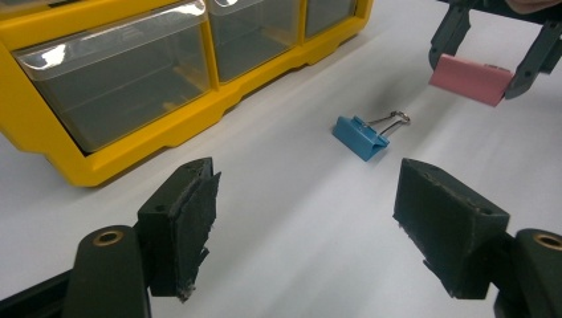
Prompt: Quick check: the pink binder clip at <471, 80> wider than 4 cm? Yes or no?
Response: no

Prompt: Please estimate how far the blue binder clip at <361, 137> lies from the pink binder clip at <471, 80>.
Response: approximately 88 mm

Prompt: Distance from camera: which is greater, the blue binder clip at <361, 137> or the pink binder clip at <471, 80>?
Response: the blue binder clip

